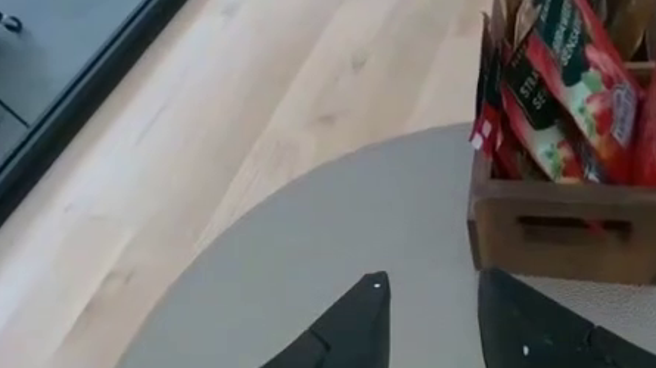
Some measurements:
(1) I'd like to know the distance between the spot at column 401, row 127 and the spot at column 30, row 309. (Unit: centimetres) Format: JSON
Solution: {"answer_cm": 24.5}
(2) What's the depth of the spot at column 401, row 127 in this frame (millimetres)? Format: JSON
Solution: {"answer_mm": 283}
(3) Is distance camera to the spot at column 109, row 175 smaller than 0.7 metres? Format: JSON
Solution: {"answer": true}
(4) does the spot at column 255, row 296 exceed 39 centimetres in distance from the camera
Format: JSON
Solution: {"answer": false}
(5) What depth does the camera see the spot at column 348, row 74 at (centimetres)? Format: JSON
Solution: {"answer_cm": 32.5}
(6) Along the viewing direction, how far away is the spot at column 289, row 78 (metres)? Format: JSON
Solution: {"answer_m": 0.343}
